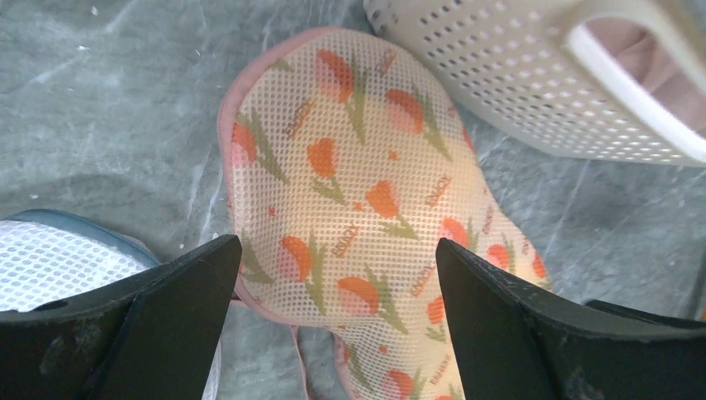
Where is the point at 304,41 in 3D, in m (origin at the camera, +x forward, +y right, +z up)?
(0.185, -0.025, 0.083)

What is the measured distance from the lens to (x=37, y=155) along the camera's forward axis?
19.1cm

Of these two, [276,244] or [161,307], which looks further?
[276,244]

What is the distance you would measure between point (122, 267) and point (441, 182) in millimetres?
176

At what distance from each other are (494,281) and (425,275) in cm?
12.3

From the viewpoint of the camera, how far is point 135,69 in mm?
200

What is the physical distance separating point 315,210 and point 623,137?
17.5cm

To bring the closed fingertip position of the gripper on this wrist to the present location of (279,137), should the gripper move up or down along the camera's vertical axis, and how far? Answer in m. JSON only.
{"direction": "up", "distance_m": 0.051}

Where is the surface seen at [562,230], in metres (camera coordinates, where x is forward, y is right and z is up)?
(0.331, 0.195, -0.026)

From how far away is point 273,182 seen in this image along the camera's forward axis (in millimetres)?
185

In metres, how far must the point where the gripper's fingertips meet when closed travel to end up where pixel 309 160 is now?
0.06

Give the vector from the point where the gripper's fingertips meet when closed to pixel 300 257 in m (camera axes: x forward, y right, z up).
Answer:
(0.043, -0.021, -0.012)

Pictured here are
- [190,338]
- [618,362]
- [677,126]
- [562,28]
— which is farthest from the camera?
[677,126]

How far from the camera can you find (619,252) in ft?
1.19

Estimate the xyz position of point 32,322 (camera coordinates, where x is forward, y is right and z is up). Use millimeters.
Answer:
(54, -49, -18)

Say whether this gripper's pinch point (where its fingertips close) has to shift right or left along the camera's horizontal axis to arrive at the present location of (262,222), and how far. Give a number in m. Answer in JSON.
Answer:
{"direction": "left", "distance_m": 0.040}

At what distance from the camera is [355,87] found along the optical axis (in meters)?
0.19

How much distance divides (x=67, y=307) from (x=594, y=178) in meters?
0.39

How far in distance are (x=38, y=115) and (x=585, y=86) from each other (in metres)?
0.28

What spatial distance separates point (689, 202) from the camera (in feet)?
1.28

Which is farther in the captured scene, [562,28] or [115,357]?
[562,28]

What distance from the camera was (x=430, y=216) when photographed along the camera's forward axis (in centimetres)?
21.2

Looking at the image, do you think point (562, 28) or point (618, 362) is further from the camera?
point (562, 28)

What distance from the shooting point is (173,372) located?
0.10m

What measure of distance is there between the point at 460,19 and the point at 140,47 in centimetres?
17.3

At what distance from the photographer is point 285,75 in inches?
7.11

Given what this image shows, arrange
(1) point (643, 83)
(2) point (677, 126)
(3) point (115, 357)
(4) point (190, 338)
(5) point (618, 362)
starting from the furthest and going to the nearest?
(1) point (643, 83)
(2) point (677, 126)
(4) point (190, 338)
(3) point (115, 357)
(5) point (618, 362)
